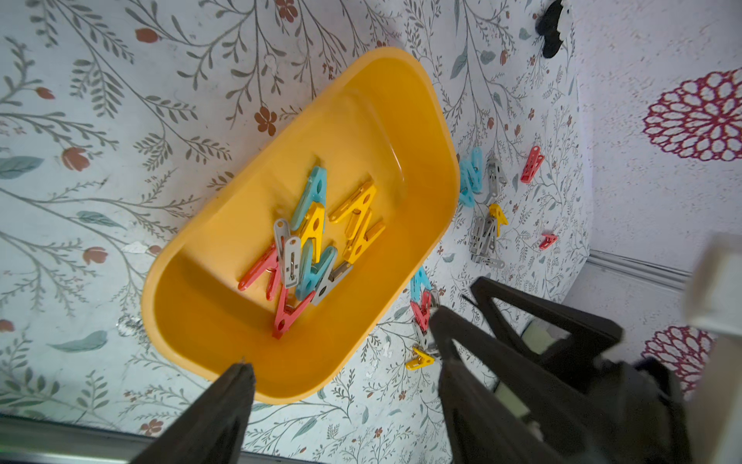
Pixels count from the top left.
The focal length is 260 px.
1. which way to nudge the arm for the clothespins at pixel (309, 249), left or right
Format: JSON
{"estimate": "left"}
